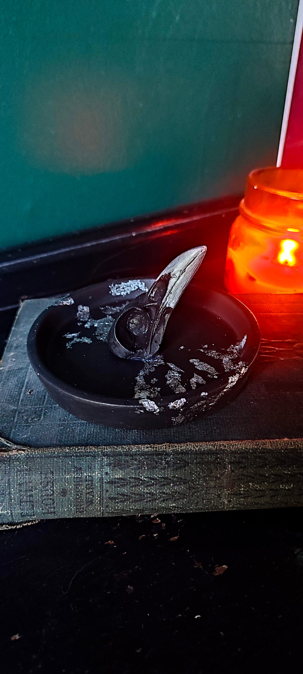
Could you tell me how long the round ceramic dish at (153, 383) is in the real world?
11.4 centimeters

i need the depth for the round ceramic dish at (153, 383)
28.7 centimeters

